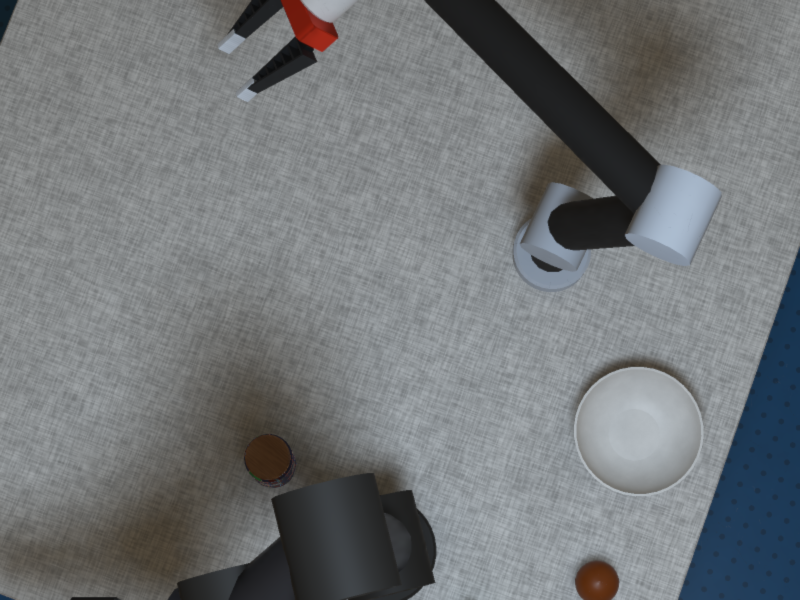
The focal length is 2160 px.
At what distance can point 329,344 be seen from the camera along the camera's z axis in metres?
2.856

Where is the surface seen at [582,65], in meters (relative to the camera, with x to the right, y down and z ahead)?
(0.246, -0.316, 2.914)

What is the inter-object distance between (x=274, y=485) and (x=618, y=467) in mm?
450

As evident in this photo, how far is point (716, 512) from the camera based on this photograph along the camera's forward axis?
355.9 centimetres

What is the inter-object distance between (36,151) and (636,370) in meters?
0.849

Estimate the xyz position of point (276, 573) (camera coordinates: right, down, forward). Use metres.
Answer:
(-0.126, 0.280, 2.215)

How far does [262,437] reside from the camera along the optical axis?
2.700 metres

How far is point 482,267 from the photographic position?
287.3cm

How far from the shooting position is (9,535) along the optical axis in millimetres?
2816

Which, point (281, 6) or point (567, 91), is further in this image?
point (281, 6)

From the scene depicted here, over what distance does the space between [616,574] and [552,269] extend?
0.402m

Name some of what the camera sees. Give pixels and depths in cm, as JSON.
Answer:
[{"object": "ball", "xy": [597, 581], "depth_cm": 275.5}, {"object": "jar", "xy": [270, 460], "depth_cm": 269.6}]

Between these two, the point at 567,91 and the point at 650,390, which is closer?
the point at 567,91

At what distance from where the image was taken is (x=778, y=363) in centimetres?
359.7

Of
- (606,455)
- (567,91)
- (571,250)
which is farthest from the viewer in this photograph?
(606,455)

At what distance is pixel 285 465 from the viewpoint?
269.5cm

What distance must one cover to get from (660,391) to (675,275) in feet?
0.527

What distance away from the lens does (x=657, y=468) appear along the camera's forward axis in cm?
282.3
